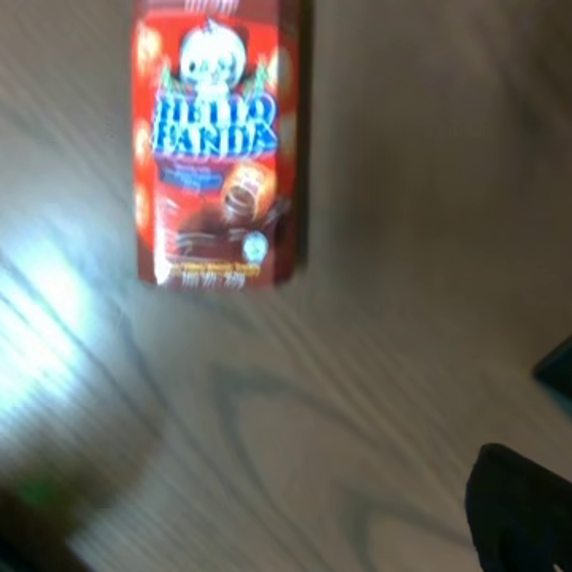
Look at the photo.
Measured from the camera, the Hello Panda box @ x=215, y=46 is 9.0 inches away.
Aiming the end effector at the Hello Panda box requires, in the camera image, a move up.
